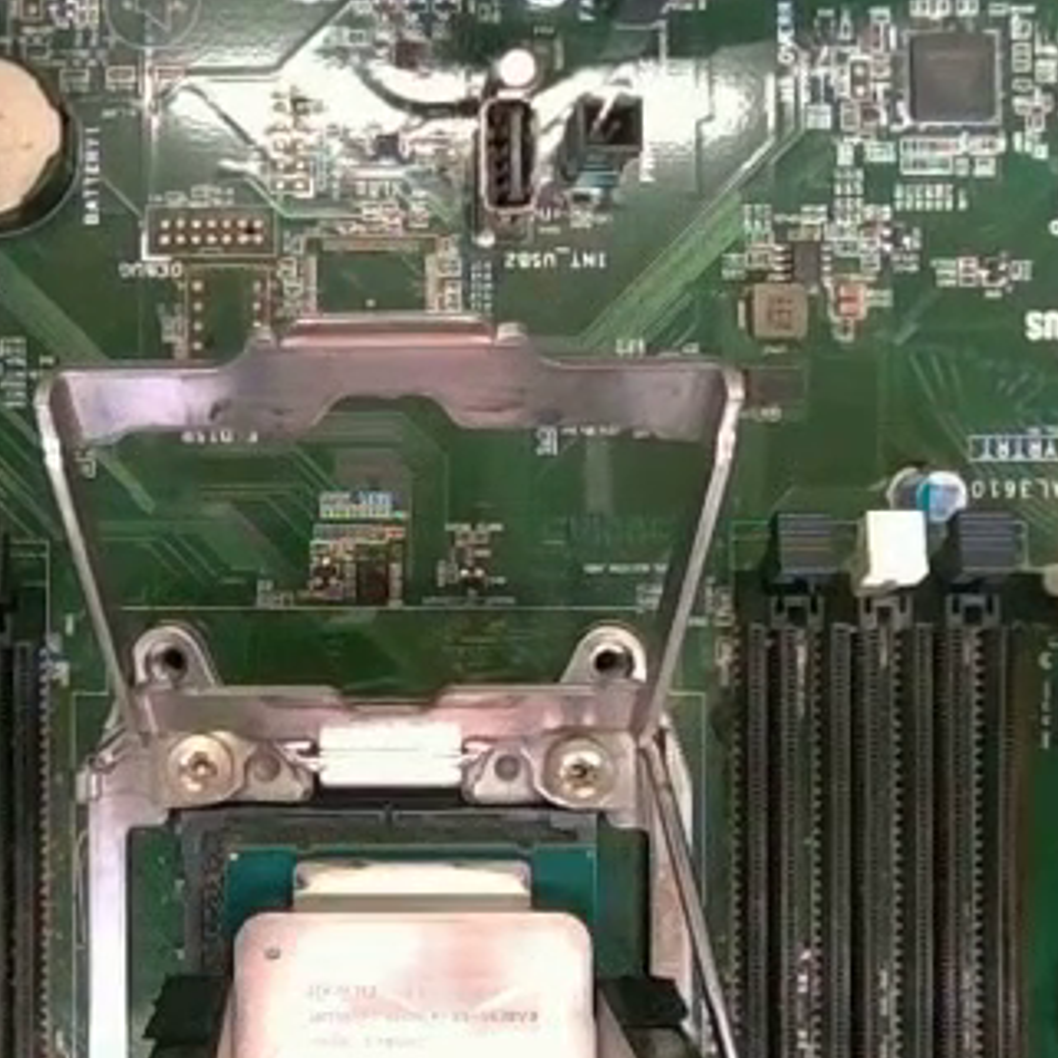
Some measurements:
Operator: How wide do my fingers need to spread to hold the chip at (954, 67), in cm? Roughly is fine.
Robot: A gripper closing on the chip at (954, 67) needs an opening of about 1 centimetre.
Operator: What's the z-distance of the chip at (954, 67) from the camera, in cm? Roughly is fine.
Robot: The distance from the camera to the chip at (954, 67) is 16 centimetres.
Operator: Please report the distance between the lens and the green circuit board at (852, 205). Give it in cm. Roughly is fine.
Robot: The green circuit board at (852, 205) appears at a camera distance of 17 centimetres.
